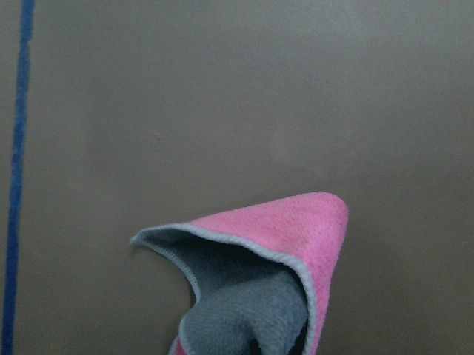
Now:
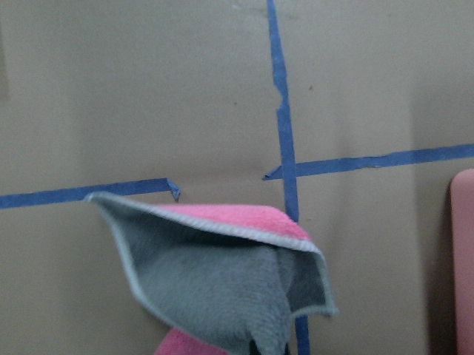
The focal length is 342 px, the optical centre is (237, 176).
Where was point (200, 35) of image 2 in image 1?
out of view
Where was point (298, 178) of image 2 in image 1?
out of view
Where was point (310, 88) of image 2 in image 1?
out of view
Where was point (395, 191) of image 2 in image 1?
out of view
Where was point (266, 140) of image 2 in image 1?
out of view
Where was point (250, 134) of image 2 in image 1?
out of view
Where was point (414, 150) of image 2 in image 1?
out of view
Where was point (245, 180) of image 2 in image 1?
out of view
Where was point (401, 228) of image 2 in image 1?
out of view
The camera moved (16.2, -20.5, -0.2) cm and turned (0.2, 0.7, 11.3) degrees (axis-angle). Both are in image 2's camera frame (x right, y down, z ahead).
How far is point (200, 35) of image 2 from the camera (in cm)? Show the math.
Same point in image 1: out of view, so can't triangulate
Depth by eye ~ 24.2 cm
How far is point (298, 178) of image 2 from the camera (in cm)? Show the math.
Same point in image 1: out of view, so can't triangulate
Depth by eye ~ 25.2 cm
